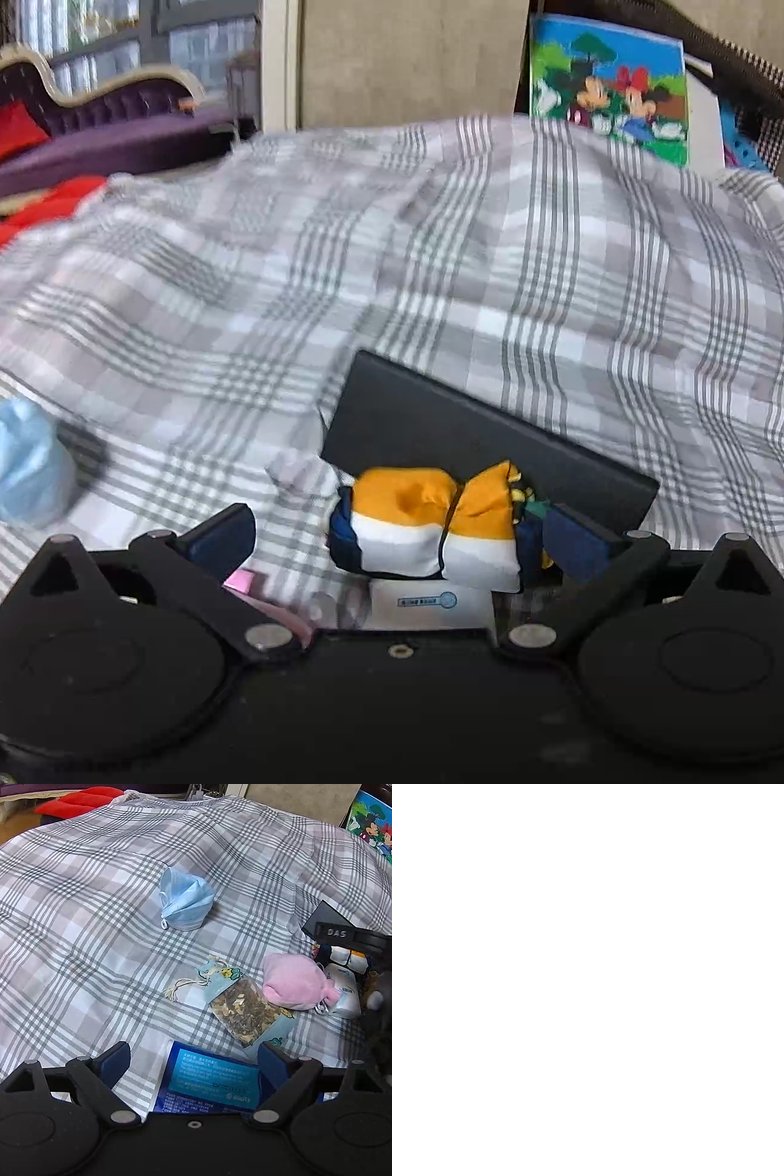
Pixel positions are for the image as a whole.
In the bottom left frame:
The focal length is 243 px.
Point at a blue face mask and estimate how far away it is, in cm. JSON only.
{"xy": [185, 902], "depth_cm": 30.4}
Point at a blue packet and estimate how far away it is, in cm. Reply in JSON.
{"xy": [213, 1083], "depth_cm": 18.9}
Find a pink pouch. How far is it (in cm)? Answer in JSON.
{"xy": [293, 980], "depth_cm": 26.5}
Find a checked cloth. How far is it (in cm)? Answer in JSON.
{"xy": [63, 923], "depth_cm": 28.9}
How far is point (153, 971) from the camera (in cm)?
30.2
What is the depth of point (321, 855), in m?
0.48
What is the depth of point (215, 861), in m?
0.42
